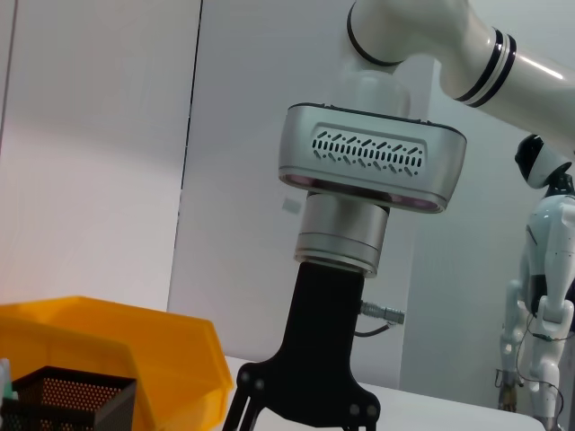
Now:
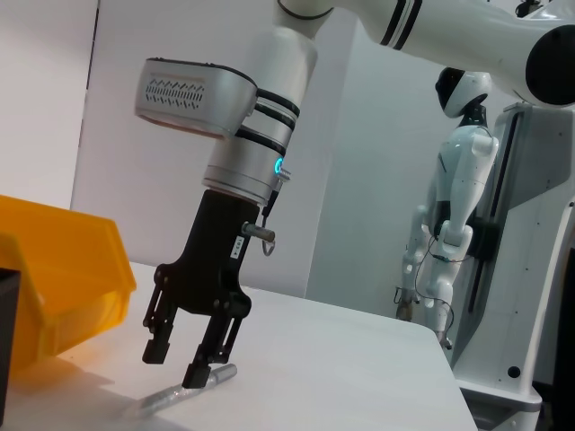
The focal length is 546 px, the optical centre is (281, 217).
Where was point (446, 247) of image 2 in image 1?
[546, 324]
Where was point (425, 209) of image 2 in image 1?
[519, 284]
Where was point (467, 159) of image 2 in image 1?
[558, 230]
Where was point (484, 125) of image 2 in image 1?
[572, 194]
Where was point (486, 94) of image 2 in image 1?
[570, 163]
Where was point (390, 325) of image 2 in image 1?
[492, 417]
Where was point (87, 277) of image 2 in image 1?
[189, 377]
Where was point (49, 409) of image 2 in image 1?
out of view
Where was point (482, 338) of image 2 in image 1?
out of view
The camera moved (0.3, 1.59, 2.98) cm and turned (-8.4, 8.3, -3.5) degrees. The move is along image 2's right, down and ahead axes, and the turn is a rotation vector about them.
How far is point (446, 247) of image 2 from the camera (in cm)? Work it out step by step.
Same point in image 1: (546, 324)
Lens distortion: small
Corrected for the turn = (546, 324) rotated by (8.4, -8.3, 3.5) degrees = (446, 251)
Parallax in y = 251 - 247 = 4 px, too small to triangulate
Estimated depth ≈ 182.8 cm
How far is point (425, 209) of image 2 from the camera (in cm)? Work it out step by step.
Same point in image 1: (519, 284)
Lens distortion: small
Corrected for the turn = (519, 284) rotated by (8.4, -8.3, 3.5) degrees = (426, 213)
Parallax in y = 213 - 209 = 4 px, too small to triangulate
Estimated depth ≈ 233.9 cm
